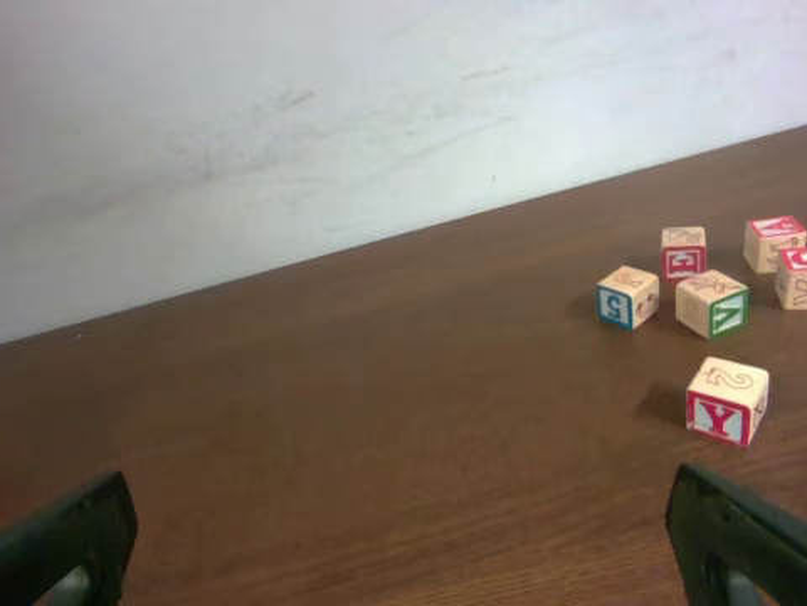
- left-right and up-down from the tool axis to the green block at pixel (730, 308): 20.8 cm to the right, 8.3 cm down.
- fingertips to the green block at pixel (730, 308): 32.8 cm.
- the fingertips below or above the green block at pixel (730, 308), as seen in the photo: Below.
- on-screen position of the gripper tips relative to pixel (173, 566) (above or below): Above.
